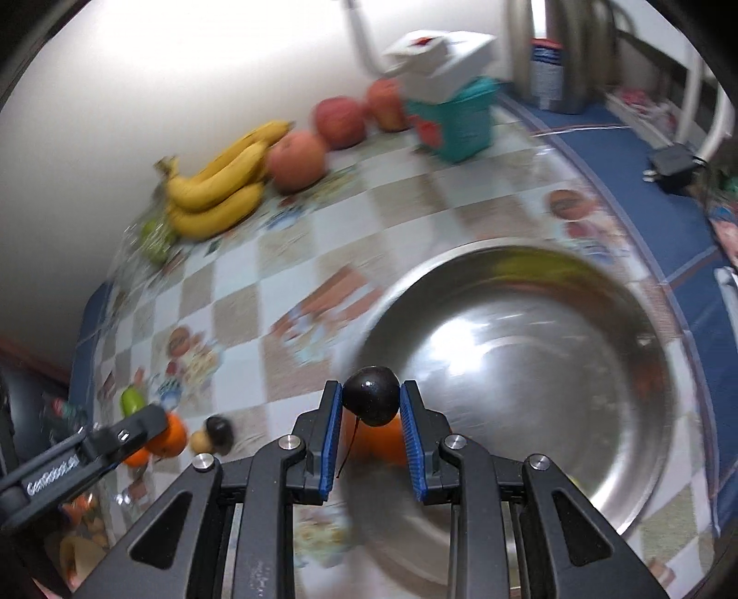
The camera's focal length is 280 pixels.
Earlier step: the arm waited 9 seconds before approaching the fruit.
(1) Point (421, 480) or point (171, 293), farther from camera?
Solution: point (171, 293)
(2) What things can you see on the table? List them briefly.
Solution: Bananas, reddish round fruit, orange fruit, a teal container, a metal bowl
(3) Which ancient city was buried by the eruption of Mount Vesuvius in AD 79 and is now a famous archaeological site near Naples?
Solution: The city was Pompeii.
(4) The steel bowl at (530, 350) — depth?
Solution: approx. 17 cm
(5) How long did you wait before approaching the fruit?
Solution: 9 seconds
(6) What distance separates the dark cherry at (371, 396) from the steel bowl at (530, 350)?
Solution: approx. 12 cm
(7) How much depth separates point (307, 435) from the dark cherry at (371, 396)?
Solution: approx. 4 cm
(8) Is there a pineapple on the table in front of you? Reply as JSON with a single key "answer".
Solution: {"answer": "no"}
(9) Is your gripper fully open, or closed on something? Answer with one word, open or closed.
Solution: Closed
